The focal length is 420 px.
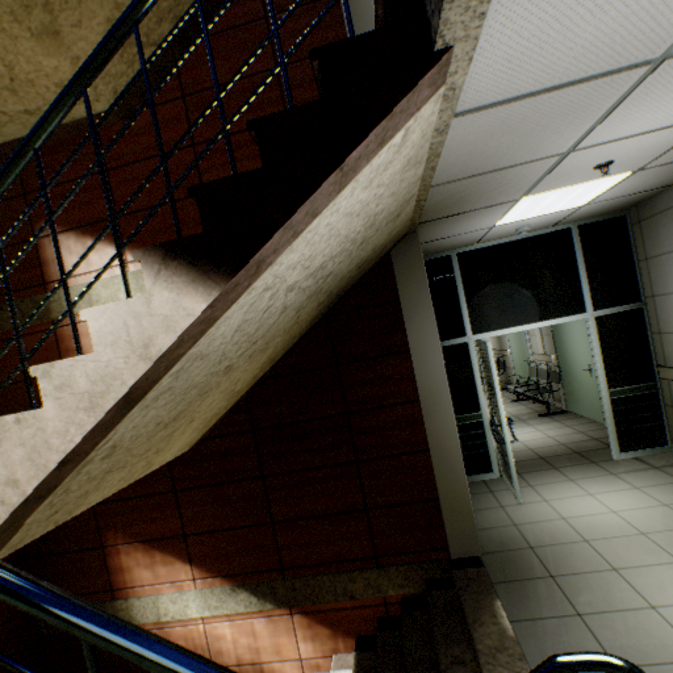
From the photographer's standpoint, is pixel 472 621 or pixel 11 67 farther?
pixel 11 67

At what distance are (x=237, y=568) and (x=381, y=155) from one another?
431 cm

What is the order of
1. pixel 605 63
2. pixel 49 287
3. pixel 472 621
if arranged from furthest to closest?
1. pixel 49 287
2. pixel 472 621
3. pixel 605 63

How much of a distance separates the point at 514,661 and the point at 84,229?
544 centimetres

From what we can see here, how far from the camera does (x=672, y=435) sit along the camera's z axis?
18.7 ft

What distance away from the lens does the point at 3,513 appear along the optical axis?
1673mm

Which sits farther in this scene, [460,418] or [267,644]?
[460,418]

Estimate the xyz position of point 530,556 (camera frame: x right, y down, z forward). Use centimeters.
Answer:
(181, 207, 389)

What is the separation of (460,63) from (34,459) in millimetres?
2256

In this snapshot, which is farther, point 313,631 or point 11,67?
point 313,631

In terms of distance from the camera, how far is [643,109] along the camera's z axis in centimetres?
263

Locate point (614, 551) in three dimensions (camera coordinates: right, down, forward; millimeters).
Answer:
(2476, 1928, 3738)

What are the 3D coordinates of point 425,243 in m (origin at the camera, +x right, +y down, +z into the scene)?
(1.07, -1.11, 5.21)

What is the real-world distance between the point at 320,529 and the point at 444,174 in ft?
11.4

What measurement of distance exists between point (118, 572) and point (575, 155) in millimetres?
5878

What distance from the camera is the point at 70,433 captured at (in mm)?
1642

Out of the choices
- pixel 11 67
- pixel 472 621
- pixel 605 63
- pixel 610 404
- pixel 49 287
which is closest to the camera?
pixel 605 63

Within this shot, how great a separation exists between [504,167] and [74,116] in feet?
13.4

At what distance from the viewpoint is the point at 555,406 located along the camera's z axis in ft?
31.0

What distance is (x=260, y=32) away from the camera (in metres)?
4.34

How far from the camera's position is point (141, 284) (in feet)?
14.5

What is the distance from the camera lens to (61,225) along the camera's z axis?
180 inches

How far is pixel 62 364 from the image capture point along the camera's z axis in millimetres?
1645
